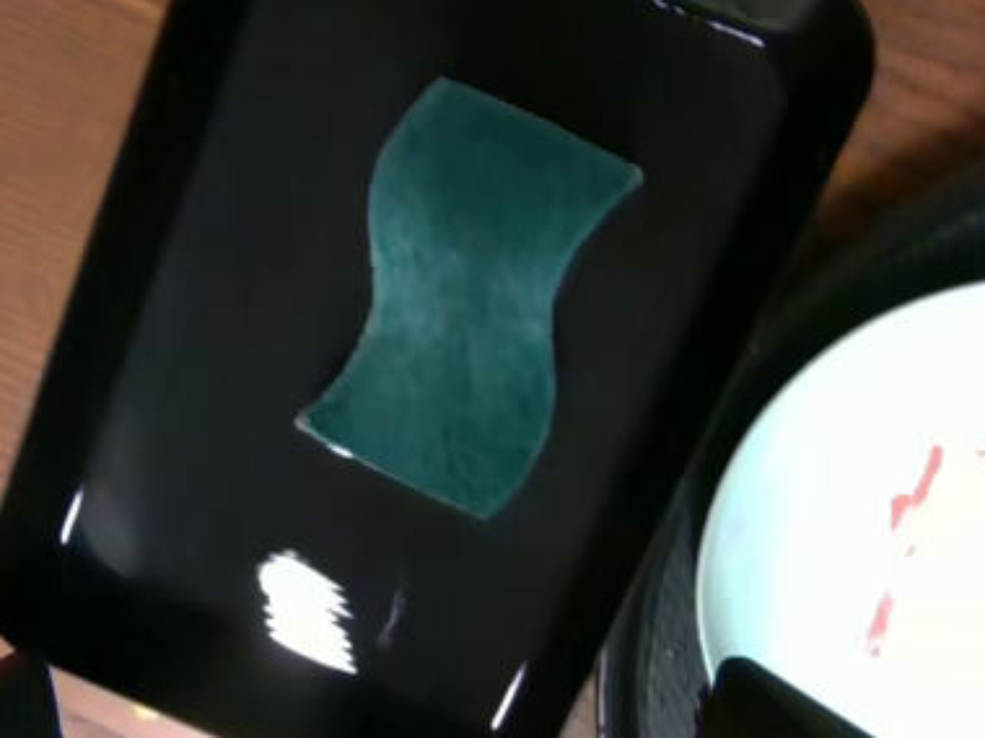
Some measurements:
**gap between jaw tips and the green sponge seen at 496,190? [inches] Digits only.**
7.1

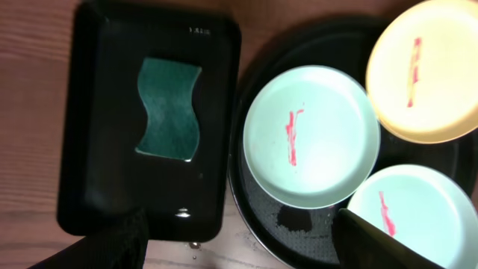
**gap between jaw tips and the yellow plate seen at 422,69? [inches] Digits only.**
14.3

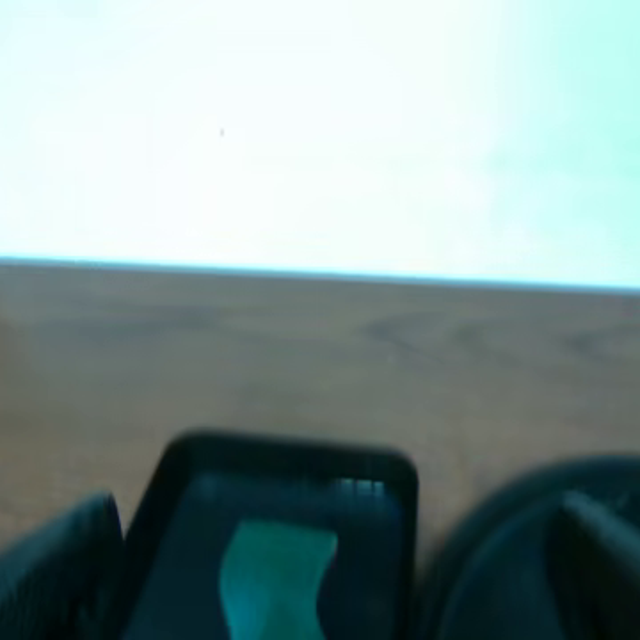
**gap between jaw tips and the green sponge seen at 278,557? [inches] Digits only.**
11.6

